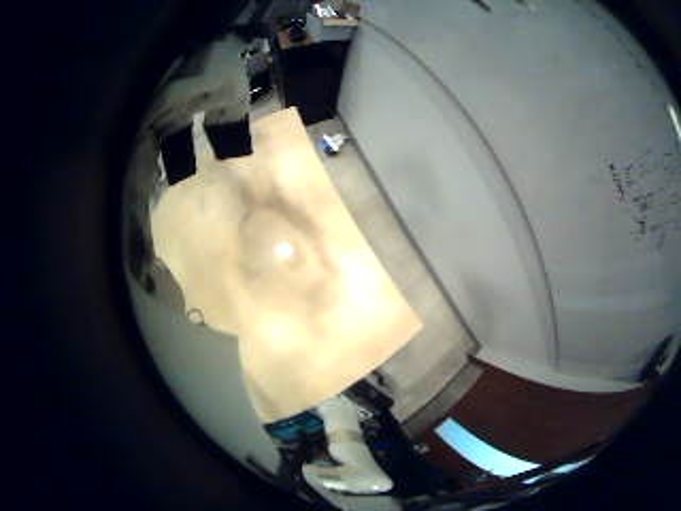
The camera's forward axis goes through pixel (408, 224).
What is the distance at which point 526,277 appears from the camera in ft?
1.948

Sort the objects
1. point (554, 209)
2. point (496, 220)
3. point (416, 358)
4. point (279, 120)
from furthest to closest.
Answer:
point (416, 358) > point (496, 220) > point (554, 209) > point (279, 120)

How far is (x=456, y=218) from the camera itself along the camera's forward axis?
2.530 feet

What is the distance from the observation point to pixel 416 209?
998 millimetres

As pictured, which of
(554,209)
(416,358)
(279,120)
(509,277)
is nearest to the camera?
(279,120)

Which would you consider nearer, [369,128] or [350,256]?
[350,256]

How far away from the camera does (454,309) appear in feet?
4.247

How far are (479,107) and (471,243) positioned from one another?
0.603m

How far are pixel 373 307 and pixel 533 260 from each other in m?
0.614

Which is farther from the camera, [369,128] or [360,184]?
[360,184]

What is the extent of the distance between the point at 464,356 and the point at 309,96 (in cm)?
262.1

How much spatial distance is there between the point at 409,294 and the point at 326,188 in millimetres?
1055

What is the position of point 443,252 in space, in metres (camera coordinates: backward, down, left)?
(-1.000, 0.174, -0.220)

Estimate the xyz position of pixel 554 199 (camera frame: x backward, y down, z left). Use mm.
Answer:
(-379, -80, -447)

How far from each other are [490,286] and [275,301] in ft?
3.107

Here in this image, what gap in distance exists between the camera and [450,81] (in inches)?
16.78

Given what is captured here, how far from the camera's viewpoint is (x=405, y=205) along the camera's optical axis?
1.065 meters

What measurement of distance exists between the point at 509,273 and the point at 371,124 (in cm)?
114.9

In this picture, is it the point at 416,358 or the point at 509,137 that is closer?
the point at 509,137

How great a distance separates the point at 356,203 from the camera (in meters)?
1.159

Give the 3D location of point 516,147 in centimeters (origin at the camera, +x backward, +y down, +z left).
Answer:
(-40.3, -23.7, -32.8)

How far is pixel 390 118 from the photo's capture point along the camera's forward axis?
2.445ft

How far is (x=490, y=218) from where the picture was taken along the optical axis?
24.36 inches
